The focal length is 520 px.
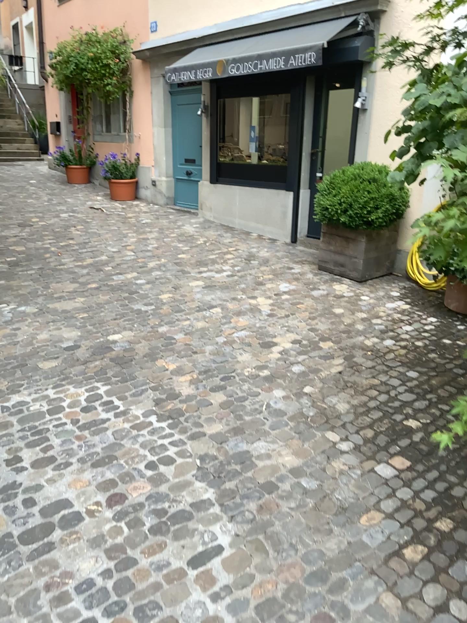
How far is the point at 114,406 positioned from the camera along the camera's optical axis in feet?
9.66

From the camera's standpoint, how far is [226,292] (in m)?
4.86

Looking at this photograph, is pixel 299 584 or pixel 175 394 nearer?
pixel 299 584

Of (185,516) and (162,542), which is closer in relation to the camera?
(162,542)

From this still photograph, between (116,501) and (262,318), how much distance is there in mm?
2310

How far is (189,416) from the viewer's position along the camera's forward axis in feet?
9.49

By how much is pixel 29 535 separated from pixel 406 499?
62.7 inches

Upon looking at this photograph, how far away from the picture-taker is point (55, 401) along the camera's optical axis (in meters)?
2.97

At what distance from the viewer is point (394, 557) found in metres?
2.00

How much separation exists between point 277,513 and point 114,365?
1629 mm

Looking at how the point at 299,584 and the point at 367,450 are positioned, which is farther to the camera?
the point at 367,450

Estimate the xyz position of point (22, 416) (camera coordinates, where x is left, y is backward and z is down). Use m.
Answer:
(1.15, -2.82, 0.61)

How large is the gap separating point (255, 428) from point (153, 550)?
965 mm

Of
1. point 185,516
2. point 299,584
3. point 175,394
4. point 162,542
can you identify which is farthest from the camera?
point 175,394

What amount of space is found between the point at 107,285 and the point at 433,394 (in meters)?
3.06

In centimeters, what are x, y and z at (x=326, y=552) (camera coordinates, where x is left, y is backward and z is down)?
(-36, -202, 96)

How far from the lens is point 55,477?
2361 millimetres

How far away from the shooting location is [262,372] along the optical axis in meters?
3.42

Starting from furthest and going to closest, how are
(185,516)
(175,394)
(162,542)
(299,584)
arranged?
(175,394) > (185,516) > (162,542) > (299,584)

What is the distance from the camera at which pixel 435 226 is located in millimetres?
1109

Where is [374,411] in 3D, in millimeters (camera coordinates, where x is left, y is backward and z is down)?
(-820, -2998, 615)

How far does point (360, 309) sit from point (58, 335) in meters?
2.54

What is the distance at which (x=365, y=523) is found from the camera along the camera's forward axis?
2162mm
